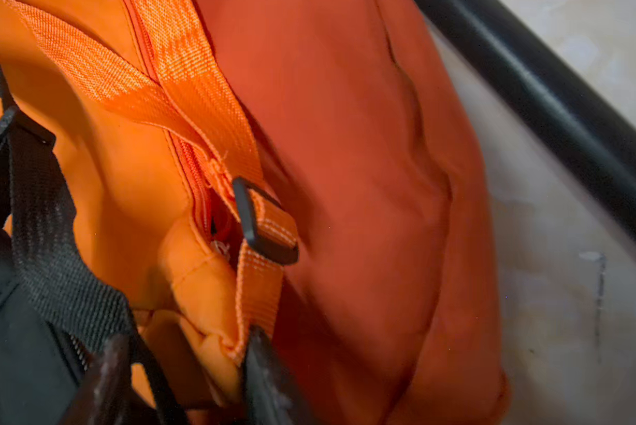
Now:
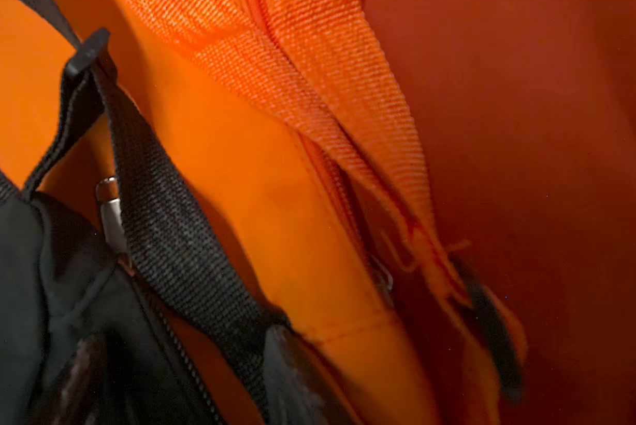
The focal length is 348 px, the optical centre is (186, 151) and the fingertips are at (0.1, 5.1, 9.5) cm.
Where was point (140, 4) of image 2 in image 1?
[88, 88]
